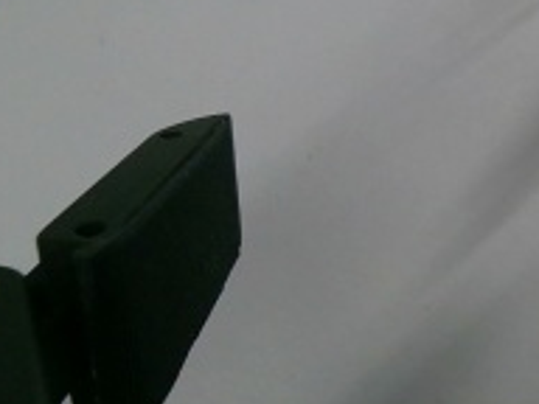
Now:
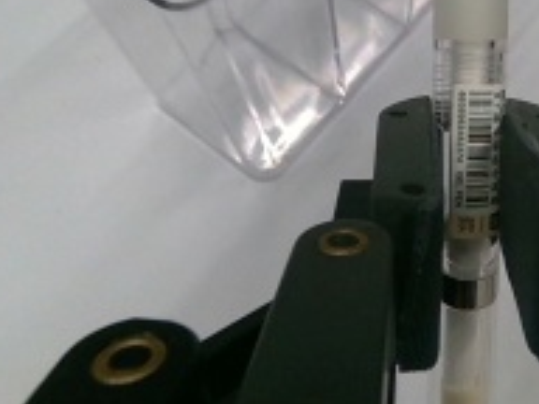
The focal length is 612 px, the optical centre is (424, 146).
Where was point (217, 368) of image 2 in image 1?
on the gripper
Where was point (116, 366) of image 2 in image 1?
on the gripper
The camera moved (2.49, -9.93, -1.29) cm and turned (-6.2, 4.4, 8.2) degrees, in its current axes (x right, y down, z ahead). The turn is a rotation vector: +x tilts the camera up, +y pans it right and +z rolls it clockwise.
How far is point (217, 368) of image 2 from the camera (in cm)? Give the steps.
In image 1: it moves with the camera, so can't triangulate
Depth by eye ≈ 6.6 cm
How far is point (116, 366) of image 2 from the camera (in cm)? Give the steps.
In image 1: it moves with the camera, so can't triangulate
Depth by eye ≈ 6.0 cm
